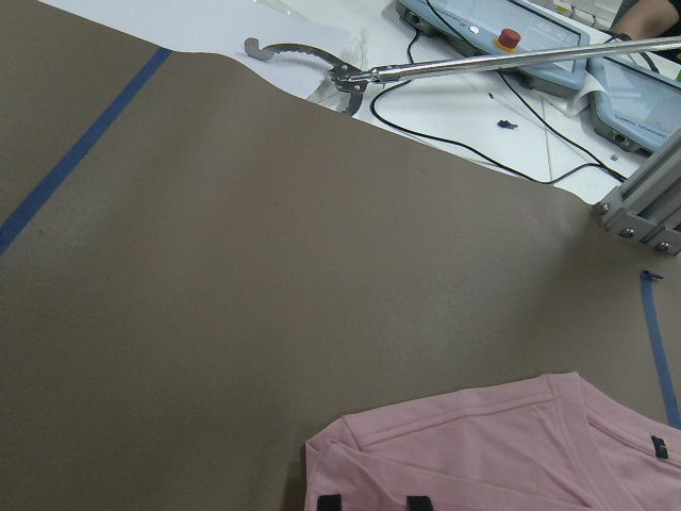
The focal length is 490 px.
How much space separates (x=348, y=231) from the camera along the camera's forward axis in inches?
12.71

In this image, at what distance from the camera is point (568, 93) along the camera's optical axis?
0.719 metres

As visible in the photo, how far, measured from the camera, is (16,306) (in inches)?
9.27

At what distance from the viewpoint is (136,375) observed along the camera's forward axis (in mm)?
233

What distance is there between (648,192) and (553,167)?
278 mm

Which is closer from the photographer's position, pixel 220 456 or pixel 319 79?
pixel 220 456

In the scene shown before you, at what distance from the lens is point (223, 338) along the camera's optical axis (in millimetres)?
255

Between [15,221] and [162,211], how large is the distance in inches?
2.92

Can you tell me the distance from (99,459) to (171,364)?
1.98 inches

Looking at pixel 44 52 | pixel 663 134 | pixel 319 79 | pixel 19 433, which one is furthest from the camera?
pixel 663 134

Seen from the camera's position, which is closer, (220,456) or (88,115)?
(220,456)

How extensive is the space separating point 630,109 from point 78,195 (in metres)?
0.748

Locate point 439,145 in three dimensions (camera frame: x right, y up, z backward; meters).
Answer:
(0.117, 0.134, -0.586)

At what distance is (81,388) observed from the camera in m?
0.222

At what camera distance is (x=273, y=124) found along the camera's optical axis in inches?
14.34

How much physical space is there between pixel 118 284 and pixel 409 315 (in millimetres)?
162

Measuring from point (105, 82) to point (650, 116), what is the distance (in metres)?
0.734

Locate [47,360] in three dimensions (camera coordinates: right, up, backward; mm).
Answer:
(-134, -47, -225)

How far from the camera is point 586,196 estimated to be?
0.608 m

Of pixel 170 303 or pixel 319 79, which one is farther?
pixel 319 79

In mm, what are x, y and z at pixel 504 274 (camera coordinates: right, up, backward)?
(112, -11, -339)

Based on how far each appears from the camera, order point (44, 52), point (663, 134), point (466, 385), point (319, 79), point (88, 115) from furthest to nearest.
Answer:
1. point (663, 134)
2. point (319, 79)
3. point (44, 52)
4. point (88, 115)
5. point (466, 385)

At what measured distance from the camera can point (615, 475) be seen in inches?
10.64
